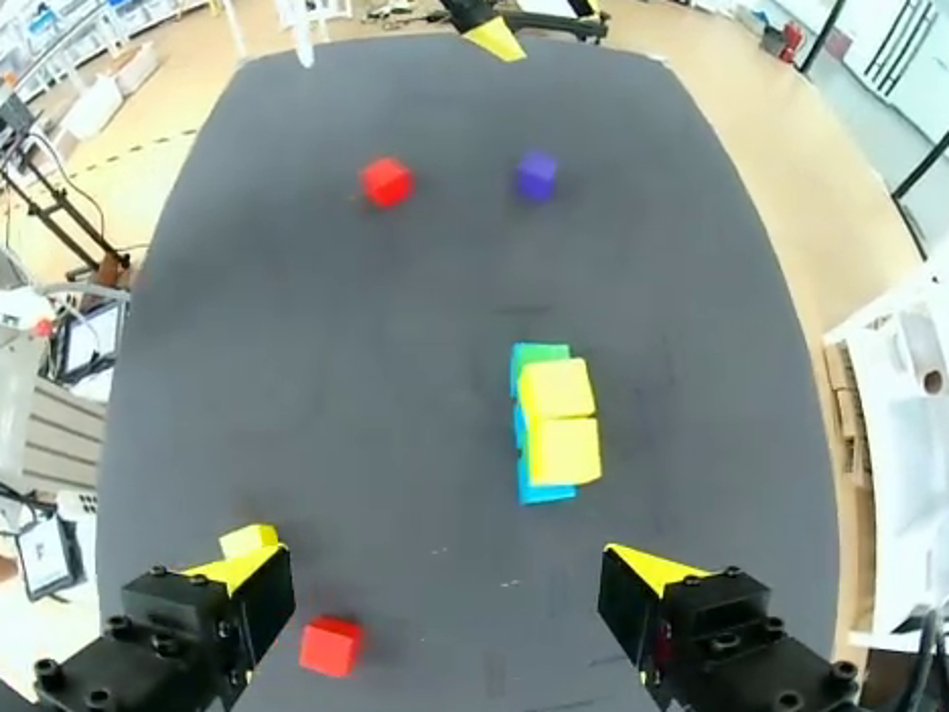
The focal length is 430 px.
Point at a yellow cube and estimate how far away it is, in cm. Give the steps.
Location: (562, 445)
Edge pixels: (562, 418), (565, 483)
Apparent span = √((565 - 562)² + (483 - 418)²) = 65 px
True span ≈ 3.3 cm
Distance = focal length × true span / apparent span = 430 × 3.3 / 65 = 21.8 cm
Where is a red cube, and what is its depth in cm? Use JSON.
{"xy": [333, 639], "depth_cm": 22.7}
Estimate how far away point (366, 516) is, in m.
0.281
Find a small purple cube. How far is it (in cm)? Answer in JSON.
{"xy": [536, 173], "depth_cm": 33.6}
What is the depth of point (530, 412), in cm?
22.5
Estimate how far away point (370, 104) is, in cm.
40.4
